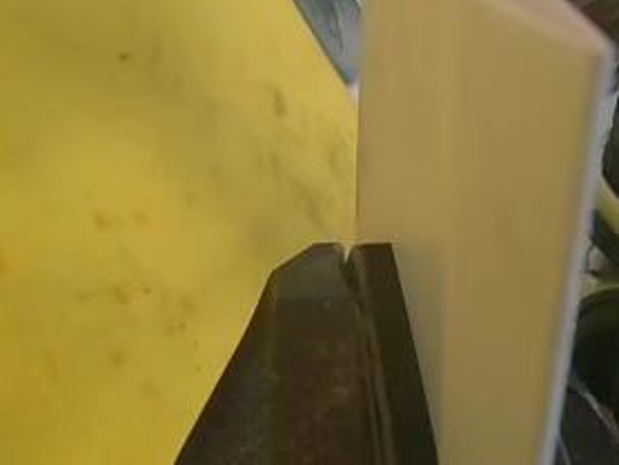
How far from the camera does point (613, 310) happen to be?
30.3cm

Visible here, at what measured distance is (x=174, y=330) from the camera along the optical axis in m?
0.270

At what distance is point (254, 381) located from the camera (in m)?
0.068

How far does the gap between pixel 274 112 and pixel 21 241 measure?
193 mm

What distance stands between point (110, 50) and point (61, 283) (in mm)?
111

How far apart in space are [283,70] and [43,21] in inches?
6.77

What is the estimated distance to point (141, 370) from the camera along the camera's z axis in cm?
25.0

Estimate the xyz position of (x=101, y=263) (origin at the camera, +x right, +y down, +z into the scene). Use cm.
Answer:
(-6.0, 1.0, 25.5)

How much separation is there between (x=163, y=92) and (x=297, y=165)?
0.287ft

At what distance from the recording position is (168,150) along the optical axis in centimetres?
31.5

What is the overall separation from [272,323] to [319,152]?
35.8cm

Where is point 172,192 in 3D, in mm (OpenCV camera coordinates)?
(-47, -13, 304)

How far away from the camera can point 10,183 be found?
0.787ft

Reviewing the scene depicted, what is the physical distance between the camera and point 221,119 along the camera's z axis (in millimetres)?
361

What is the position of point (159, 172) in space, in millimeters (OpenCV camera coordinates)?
(-52, -20, 303)

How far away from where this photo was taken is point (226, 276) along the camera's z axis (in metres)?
0.306

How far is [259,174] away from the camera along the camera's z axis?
0.365 m
